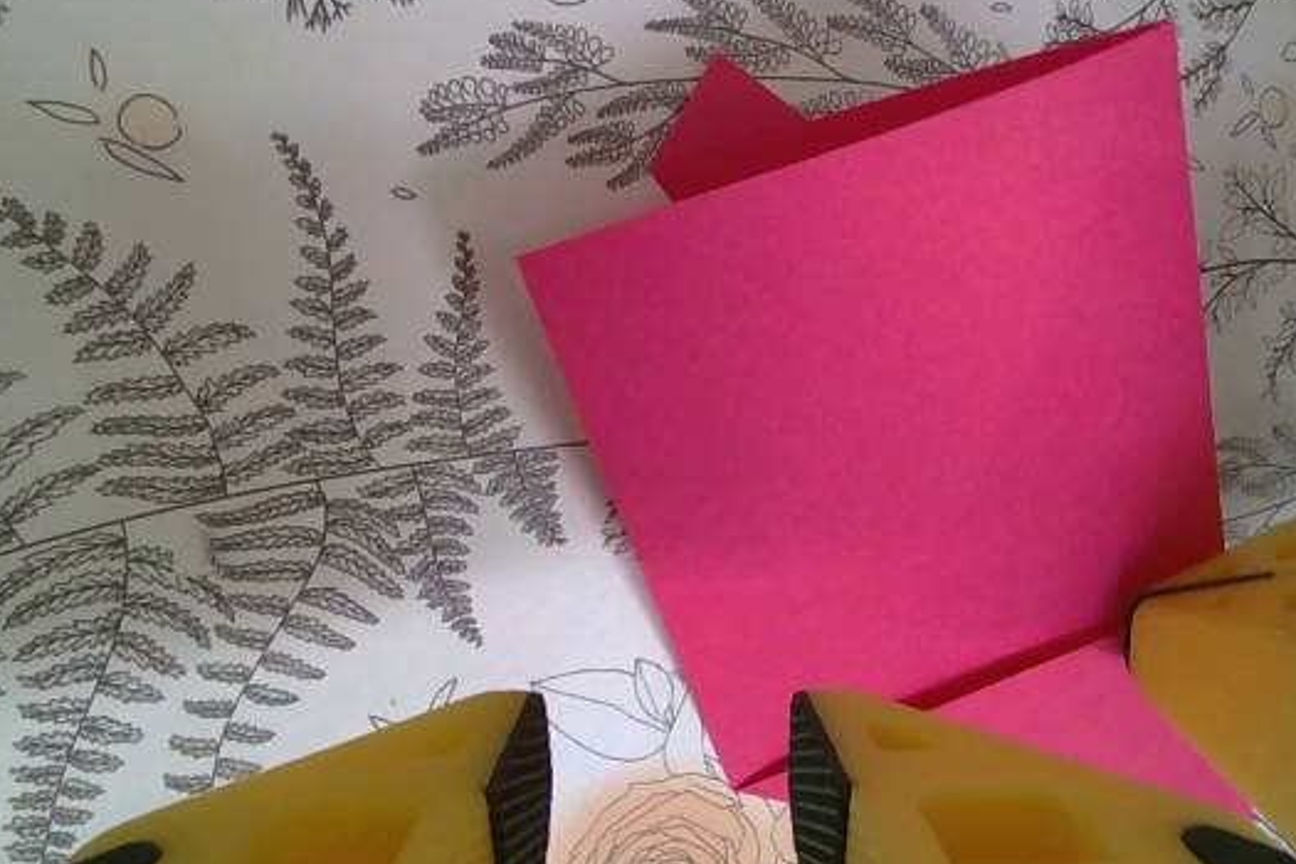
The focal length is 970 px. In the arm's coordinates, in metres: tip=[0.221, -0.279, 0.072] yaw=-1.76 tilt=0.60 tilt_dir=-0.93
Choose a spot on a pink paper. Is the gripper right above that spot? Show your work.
Pink paper: pixel (887, 378)
Where the gripper would land: (508, 596)
Offset right in the picture ≈ 0.048 m
Offset up in the picture ≈ 0.034 m
Picture right, in the arm's axes = (cos(yaw), sin(yaw)) = (cos(-1.76), sin(-1.76)) = (-0.188, -0.982)
Picture up, in the arm's axes = (-sin(yaw), cos(yaw)) = (0.982, -0.188)
Move = offset right · picture right + offset up · picture up = 0.048 · (-0.188, -0.982) + 0.034 · (0.982, -0.188) = (0.024, -0.054) m
Target = tip + move = (0.221, -0.279) + (0.024, -0.054) = (0.245, -0.333) m
Distance to move = √(0.024² + (-0.054)²) = 0.059 m
Lined up (within 0.02 m)? 0.059 ≥ 0.02, so no
